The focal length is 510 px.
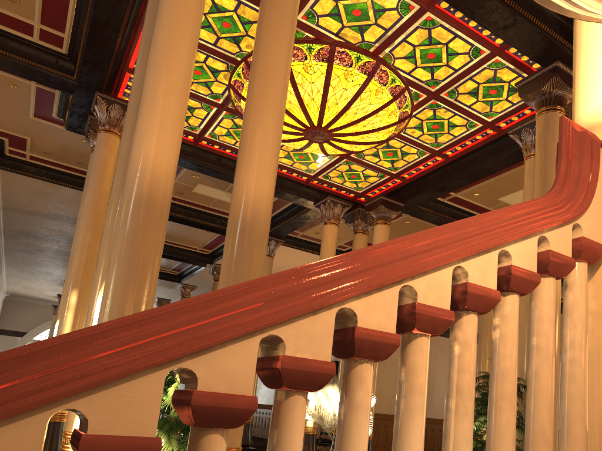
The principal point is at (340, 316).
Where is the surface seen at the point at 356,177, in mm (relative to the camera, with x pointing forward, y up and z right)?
(10849, 2963, 283)

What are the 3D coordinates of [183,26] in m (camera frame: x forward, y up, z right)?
(3.98, 2.27, -1.26)

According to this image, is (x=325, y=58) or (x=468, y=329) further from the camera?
(x=325, y=58)

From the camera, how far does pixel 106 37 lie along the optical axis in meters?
6.83

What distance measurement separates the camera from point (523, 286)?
1.14m

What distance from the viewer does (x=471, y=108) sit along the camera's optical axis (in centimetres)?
817

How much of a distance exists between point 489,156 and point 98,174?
6598 mm

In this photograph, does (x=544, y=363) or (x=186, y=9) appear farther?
(x=186, y=9)

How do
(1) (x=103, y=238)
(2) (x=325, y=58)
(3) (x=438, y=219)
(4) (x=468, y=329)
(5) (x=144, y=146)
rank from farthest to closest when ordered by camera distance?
(3) (x=438, y=219) → (2) (x=325, y=58) → (1) (x=103, y=238) → (5) (x=144, y=146) → (4) (x=468, y=329)

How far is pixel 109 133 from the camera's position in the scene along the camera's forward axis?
323 inches

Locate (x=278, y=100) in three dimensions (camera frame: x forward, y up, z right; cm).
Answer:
(439, 185, -56)

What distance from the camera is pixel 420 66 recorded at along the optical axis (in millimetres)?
7290

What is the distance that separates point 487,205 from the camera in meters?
11.8

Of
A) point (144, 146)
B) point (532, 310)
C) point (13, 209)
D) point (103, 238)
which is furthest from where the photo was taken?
point (13, 209)

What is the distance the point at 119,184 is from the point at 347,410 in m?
4.28

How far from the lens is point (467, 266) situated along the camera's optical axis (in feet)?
3.42

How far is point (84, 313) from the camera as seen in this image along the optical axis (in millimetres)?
7783

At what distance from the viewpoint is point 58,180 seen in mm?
11887

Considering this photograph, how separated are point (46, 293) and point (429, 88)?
27.0 m

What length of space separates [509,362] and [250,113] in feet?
12.7

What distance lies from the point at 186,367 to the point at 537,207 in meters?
0.93

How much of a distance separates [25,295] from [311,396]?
2600 cm

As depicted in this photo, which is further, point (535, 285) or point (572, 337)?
point (572, 337)
